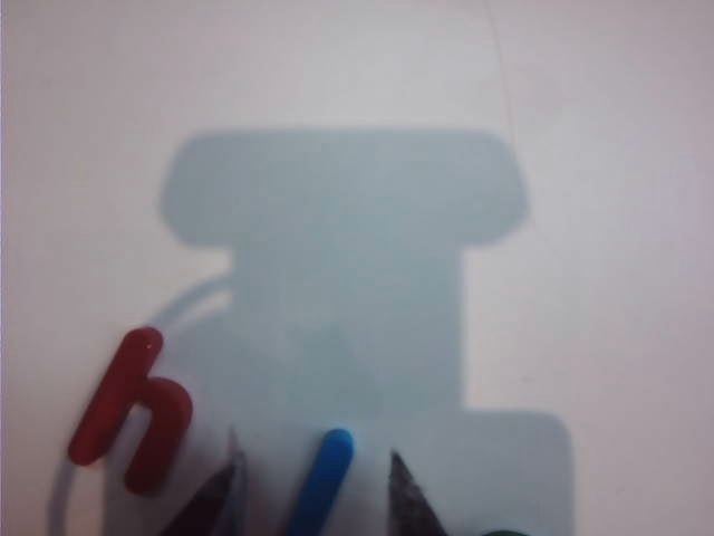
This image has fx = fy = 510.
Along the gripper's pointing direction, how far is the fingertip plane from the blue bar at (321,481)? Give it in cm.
approximately 0.6cm

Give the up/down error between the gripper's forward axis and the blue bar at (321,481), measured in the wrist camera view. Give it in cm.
down: 1.3cm

